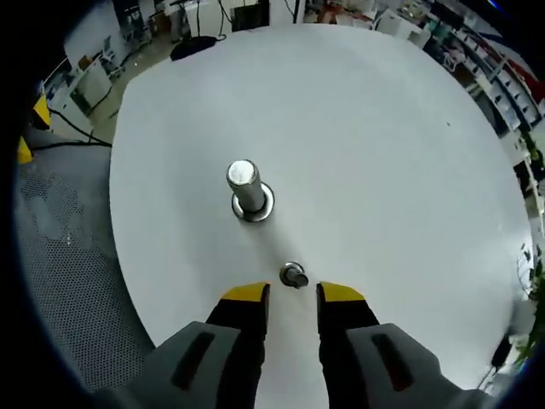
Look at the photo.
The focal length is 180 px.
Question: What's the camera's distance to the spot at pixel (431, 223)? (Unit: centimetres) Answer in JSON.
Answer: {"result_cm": 16.7}

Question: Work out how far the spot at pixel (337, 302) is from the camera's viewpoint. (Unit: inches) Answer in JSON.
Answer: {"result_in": 3.0}

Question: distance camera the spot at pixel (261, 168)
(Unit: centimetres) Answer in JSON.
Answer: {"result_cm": 17.2}

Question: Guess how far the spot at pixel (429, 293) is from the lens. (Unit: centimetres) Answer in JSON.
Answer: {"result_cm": 14.2}

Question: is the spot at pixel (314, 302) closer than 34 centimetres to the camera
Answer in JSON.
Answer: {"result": true}

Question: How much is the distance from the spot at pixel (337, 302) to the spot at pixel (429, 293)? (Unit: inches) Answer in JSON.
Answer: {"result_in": 6.6}

